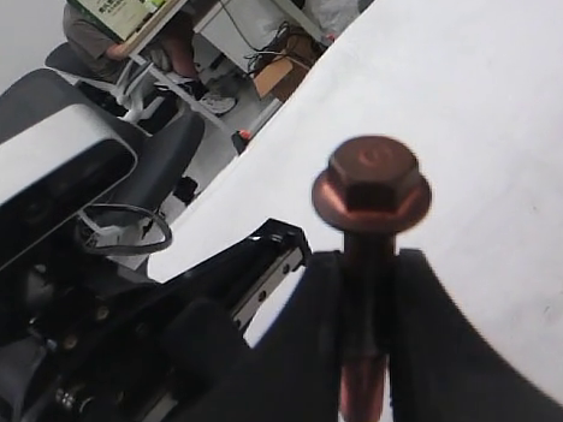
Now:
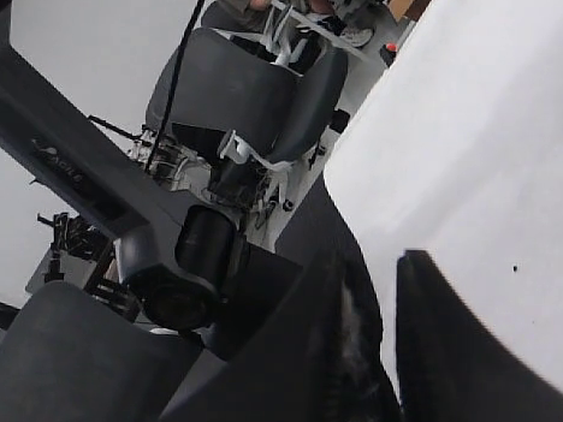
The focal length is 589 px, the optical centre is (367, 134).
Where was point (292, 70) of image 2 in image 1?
[141, 128]
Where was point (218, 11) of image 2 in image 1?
[67, 53]
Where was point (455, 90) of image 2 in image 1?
[300, 195]
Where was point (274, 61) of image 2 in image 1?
[123, 116]
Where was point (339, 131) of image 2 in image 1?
[183, 201]
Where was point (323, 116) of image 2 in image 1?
[167, 182]
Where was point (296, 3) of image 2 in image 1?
[158, 59]
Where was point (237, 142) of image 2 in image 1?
hidden
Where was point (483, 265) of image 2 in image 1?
hidden
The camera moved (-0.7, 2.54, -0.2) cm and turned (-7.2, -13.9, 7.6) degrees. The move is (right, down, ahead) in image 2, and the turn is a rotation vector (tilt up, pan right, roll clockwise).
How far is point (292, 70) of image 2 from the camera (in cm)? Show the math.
Same point in image 1: (141, 128)
Lens distortion: small
Without the rotation = (141, 128) rotated by (7.2, 13.9, -7.6) degrees = (289, 75)
Parallax in y = 75 - 70 = 5 px, too small to triangulate
Depth ≈ 292.7 cm
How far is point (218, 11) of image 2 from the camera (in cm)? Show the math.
Same point in image 1: (67, 53)
Lens distortion: small
Without the rotation = (67, 53) rotated by (7.2, 13.9, -7.6) degrees = (214, 15)
Parallax in x = 214 - 218 = -4 px, too small to triangulate
Depth ≈ 335.0 cm
